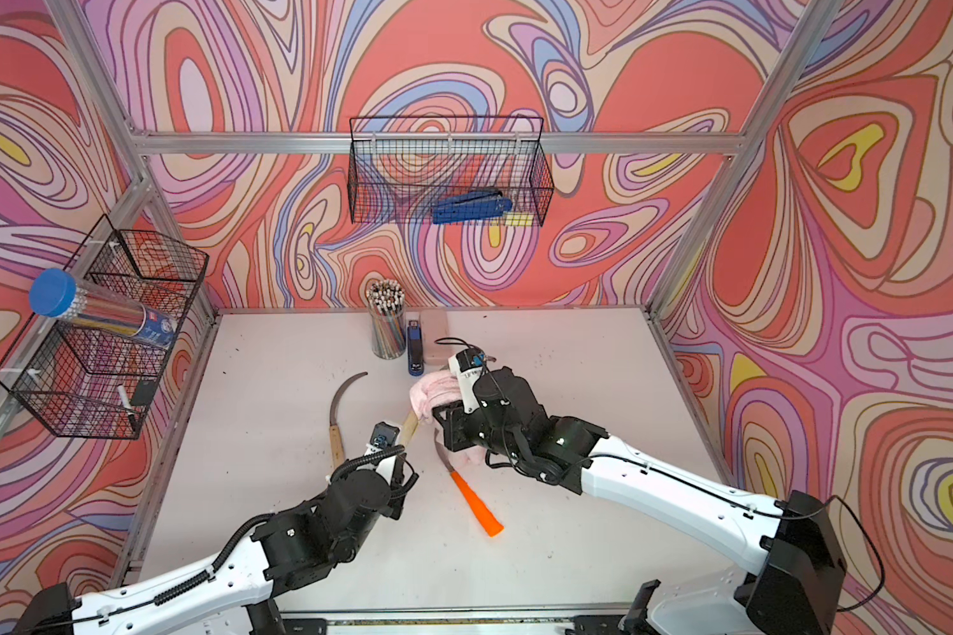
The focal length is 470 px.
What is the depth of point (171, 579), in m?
0.480
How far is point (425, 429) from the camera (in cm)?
79.1
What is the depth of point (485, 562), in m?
0.845
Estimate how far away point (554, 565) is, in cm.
83.4
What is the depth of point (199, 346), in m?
1.211
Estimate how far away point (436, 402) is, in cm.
75.3
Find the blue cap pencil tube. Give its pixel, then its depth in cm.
(159, 328), 77.5 cm
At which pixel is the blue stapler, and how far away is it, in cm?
(415, 333), 114.0 cm
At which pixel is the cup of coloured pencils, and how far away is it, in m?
(388, 330), 1.051 m
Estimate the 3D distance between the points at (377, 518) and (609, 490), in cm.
26.7
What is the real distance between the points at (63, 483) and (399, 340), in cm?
68.0
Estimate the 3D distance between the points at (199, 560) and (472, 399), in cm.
41.7
